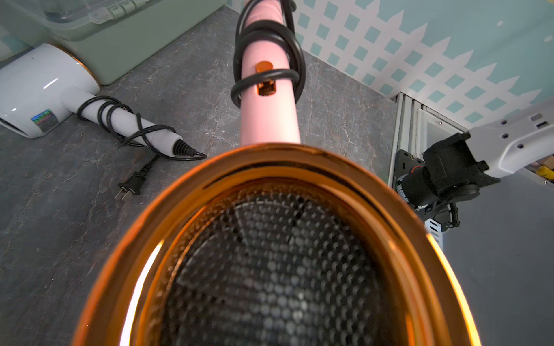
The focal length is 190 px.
> Tell me the distance from the camera to the spot at (139, 48).
356 mm.
> What distance is the spot at (178, 89) from the camera at?
381 mm.
> I need to know: is the spot at (66, 163) nearer the camera than the spot at (314, 45) is?
Yes.
